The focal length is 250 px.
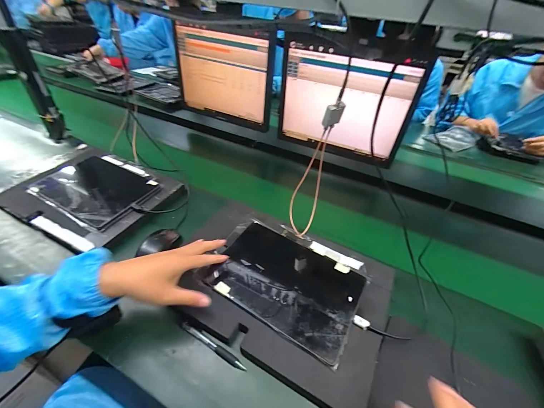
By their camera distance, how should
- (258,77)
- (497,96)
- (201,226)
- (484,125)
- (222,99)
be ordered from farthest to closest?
(497,96)
(484,125)
(222,99)
(258,77)
(201,226)

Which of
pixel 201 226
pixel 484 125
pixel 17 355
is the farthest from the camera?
pixel 484 125

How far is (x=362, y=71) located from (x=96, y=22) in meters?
1.90

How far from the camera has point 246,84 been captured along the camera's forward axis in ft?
2.53

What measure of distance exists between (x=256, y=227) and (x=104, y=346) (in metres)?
0.31

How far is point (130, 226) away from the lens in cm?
53.0

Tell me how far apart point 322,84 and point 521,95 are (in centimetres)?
89.9

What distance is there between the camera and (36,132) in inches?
31.55

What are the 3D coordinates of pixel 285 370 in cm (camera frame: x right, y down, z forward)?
(1.9, 23.4, 35.2)

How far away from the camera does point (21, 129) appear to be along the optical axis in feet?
2.72

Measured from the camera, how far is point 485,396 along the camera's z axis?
35.4 centimetres

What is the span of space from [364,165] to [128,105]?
98.4 cm

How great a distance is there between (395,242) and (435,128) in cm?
80.8

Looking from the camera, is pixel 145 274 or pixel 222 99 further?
pixel 222 99

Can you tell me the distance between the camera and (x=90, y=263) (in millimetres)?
346

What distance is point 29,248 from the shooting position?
506 millimetres

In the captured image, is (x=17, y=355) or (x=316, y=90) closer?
(x=17, y=355)

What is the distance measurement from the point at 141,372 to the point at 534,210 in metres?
1.18

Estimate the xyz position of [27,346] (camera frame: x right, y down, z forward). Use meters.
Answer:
(-0.299, 0.175, 0.307)

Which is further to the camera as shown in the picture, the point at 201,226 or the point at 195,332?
the point at 201,226

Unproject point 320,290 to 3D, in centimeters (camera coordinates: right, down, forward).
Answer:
(15.4, 27.6, 80.0)

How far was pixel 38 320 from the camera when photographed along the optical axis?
31.0cm

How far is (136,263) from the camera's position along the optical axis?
36.1 centimetres
